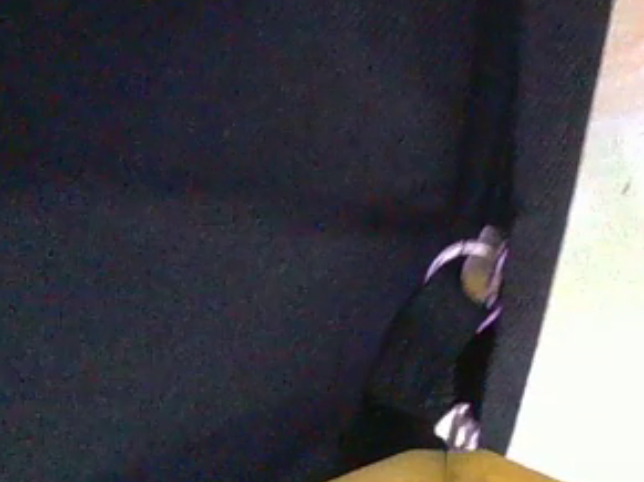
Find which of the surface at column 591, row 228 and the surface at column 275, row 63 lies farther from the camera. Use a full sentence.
Given the surface at column 591, row 228 and the surface at column 275, row 63, the farther one from the lens is the surface at column 591, row 228.
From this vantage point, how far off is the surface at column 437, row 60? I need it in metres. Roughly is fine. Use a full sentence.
The distance from the camera to the surface at column 437, row 60 is 0.16 m.
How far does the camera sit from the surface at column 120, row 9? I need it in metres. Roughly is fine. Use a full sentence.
Along the camera's viewing axis, the surface at column 120, row 9 is 0.15 m out.
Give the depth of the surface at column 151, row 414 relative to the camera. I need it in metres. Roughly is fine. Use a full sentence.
The camera is separated from the surface at column 151, row 414 by 0.17 m.
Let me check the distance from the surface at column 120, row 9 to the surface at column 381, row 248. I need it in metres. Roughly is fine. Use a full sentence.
From the surface at column 120, row 9 to the surface at column 381, row 248 it is 0.06 m.
